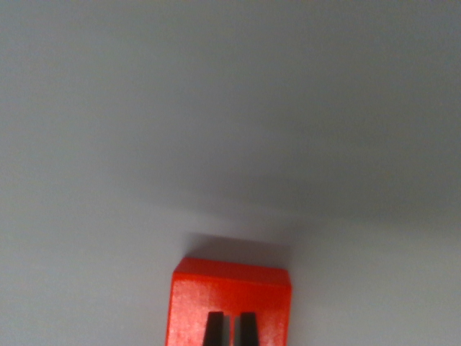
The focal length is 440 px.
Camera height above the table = 177 millimetres
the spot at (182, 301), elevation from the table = 21 millimetres
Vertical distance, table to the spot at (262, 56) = 0 millimetres
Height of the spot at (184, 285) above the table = 21 millimetres
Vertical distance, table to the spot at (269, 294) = 20 millimetres
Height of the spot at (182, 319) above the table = 21 millimetres
